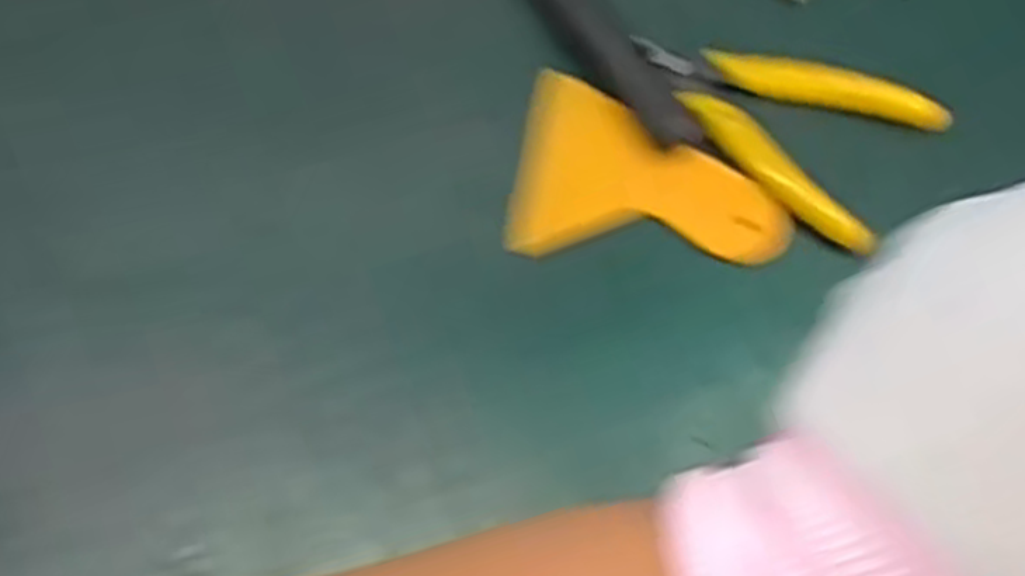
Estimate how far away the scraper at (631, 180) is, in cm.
44.1
